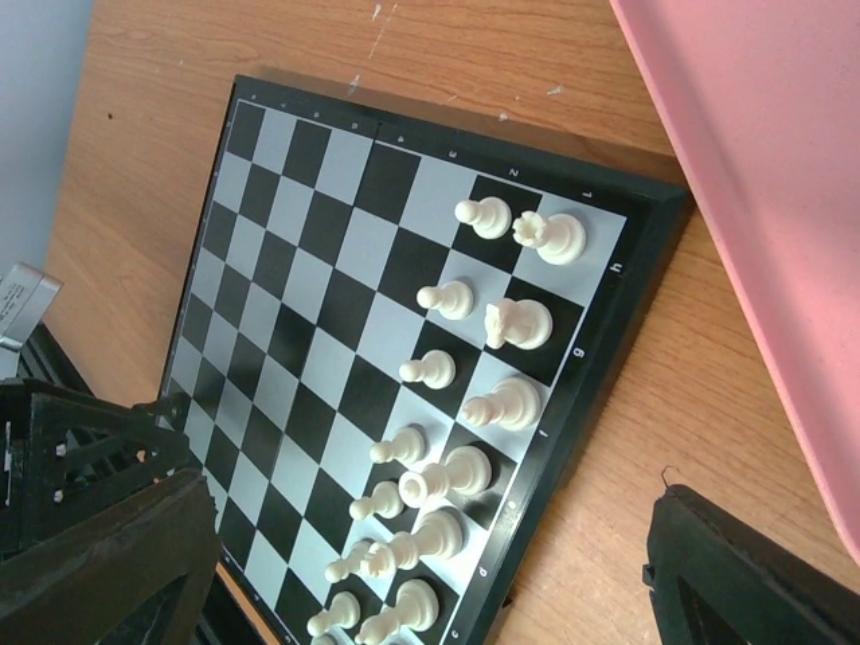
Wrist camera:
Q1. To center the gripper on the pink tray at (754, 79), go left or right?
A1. right

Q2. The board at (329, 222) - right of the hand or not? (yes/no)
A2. No

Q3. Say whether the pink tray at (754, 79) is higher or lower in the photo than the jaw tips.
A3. Higher

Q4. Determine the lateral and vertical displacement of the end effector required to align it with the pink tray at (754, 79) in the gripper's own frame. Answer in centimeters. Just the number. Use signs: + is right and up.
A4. [9.9, 6.9]

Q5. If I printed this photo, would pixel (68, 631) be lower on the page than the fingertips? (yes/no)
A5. Yes

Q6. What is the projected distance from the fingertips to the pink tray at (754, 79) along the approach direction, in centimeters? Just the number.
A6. 11.1

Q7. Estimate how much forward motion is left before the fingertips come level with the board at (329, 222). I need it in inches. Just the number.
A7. 7.4

